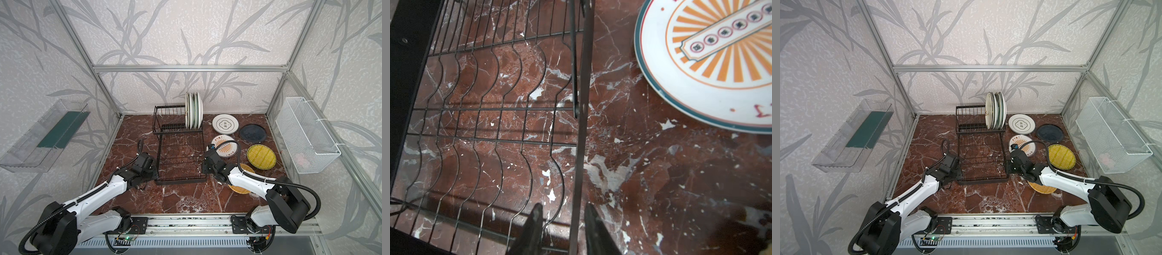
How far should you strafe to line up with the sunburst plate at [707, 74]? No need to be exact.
Right by 14 centimetres.
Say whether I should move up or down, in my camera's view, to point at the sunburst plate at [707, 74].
Up.
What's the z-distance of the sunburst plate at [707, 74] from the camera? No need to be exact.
14 centimetres.
